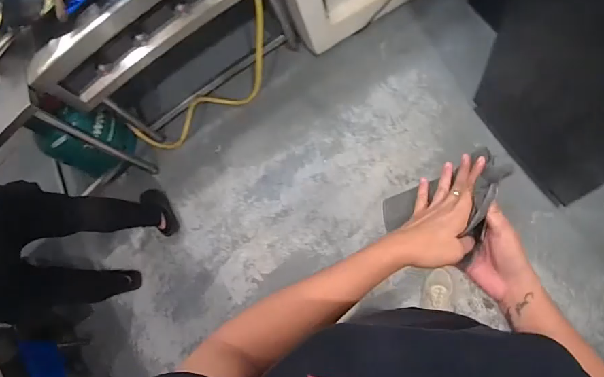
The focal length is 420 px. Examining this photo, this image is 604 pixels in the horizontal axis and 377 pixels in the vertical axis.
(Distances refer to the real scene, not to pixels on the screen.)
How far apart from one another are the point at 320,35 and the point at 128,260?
1210mm

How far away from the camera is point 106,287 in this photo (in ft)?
5.480

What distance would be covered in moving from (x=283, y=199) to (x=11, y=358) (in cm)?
119.7

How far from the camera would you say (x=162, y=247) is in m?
1.613

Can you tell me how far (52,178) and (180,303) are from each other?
80.5 centimetres

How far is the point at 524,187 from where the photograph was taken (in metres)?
1.332

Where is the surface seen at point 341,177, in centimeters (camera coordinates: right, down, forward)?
(14.3, -4.0, 152.8)

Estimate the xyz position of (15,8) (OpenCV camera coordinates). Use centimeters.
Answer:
(-84.6, -49.3, 92.1)

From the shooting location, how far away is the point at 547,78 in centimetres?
124.0

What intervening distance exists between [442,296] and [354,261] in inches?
38.45

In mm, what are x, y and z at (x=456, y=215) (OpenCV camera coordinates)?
(169, 32, 437)

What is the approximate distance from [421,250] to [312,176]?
1.155 m

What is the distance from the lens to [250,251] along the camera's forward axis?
1539mm

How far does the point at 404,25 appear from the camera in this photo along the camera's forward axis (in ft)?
5.356

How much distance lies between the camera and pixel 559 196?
4.226ft

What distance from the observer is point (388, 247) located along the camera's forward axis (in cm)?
41.0

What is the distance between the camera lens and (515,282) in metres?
0.412

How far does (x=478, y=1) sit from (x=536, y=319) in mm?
1394
